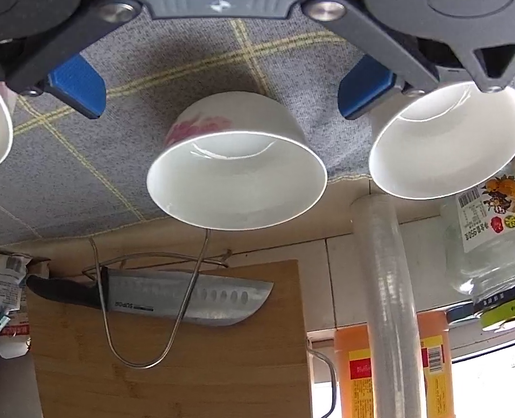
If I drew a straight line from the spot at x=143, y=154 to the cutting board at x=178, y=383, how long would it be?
228 mm

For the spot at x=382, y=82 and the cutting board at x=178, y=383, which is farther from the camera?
the cutting board at x=178, y=383

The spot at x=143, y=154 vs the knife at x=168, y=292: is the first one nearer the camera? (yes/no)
yes

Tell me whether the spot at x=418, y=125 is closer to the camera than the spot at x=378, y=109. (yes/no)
no

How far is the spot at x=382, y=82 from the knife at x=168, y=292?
290 mm

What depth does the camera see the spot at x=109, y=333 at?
319 mm

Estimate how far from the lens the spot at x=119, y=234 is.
374 mm

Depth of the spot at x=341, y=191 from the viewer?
327 mm

